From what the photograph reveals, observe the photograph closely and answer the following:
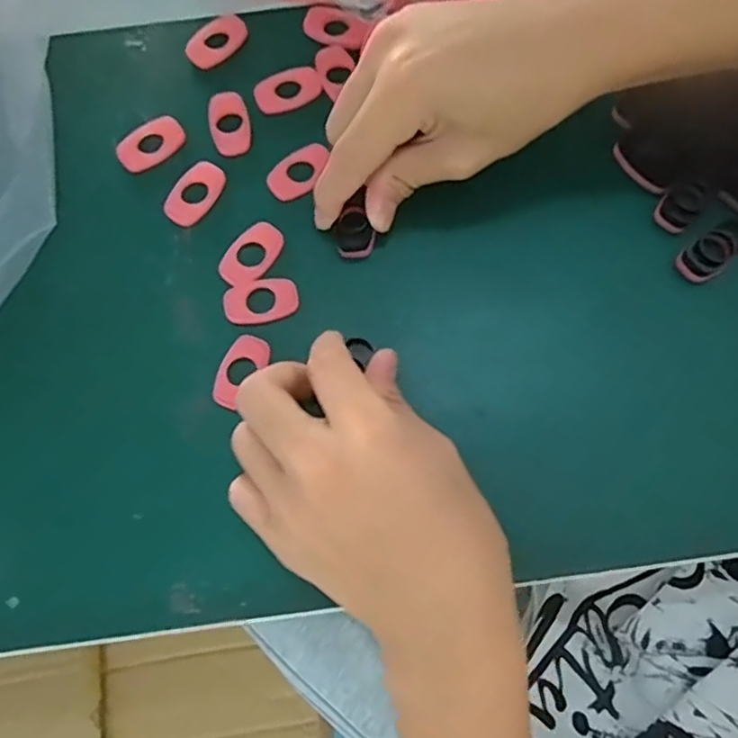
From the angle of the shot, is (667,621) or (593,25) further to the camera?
(667,621)

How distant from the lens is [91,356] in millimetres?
274

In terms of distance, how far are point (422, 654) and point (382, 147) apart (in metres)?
0.188

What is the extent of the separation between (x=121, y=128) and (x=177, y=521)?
0.189 m

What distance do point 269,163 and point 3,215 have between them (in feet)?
0.386

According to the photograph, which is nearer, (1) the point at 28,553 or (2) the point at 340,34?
(1) the point at 28,553

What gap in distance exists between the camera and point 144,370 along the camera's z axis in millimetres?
273

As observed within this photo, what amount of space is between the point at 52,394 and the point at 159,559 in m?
0.087

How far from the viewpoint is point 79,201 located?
0.287 metres

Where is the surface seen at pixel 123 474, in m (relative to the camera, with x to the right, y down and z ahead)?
(-0.105, 0.045, 0.264)

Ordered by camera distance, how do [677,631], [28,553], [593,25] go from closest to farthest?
[593,25] < [28,553] < [677,631]

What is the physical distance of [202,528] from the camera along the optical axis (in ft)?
0.835

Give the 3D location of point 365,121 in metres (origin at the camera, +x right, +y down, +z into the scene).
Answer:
(-0.001, -0.094, 0.235)

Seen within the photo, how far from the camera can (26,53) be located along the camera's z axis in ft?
0.950

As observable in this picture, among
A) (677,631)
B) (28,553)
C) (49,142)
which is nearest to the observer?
(28,553)

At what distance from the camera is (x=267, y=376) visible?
0.759 ft

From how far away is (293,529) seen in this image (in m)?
0.216

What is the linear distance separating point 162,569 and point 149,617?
0.061 feet

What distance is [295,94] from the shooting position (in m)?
0.302

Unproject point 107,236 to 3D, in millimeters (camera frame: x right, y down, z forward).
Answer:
(-120, -61, 284)

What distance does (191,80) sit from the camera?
1.009ft

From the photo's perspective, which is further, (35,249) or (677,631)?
(677,631)

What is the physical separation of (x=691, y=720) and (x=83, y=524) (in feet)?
1.020
